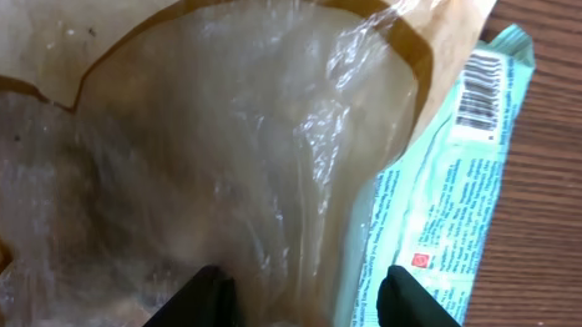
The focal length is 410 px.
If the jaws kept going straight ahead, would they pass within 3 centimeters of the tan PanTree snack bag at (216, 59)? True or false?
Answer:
false
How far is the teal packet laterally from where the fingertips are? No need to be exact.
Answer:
right: 5 centimeters
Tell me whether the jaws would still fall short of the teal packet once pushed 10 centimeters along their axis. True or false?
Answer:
false
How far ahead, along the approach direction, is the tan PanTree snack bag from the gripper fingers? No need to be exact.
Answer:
roughly 4 centimeters
